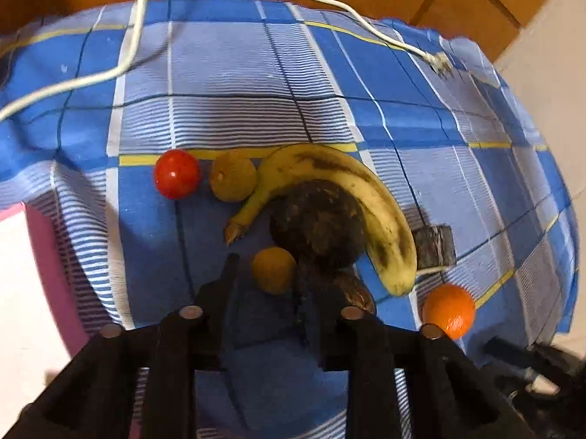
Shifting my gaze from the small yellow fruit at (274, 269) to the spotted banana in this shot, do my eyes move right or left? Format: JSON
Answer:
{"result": "right"}
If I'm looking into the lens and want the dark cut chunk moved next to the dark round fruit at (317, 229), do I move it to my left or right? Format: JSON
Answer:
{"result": "right"}
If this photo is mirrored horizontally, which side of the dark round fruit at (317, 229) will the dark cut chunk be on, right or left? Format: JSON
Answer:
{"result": "left"}
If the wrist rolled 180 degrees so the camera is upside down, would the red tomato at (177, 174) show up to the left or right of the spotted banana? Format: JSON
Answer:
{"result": "right"}
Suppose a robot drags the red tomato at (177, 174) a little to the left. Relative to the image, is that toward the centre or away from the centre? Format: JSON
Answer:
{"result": "away from the centre"}
